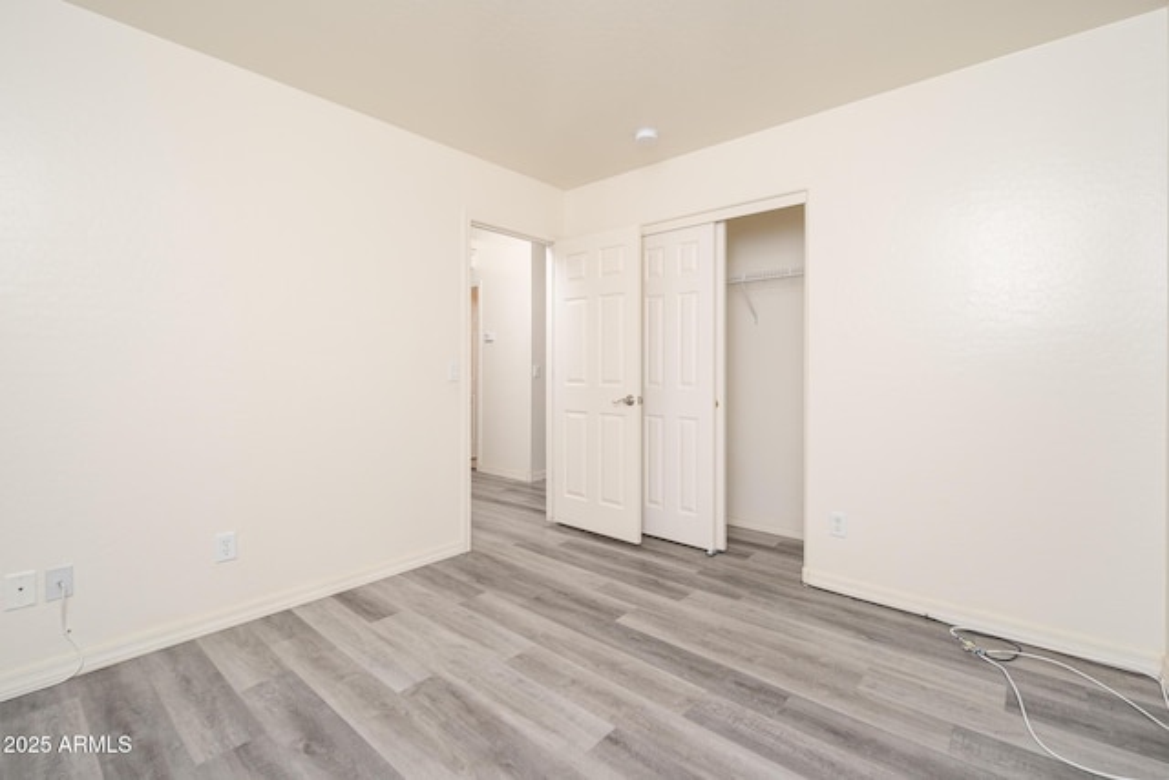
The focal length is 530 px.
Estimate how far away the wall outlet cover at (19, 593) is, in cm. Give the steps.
Edge pixels: (19, 572), (19, 609)
True span ≈ 13.0 cm
Span in the image = 609 − 572 = 37 px
Distance = focal length × true span ÷ span in the image = 530 × 13.0 ÷ 37 = 186.2 cm
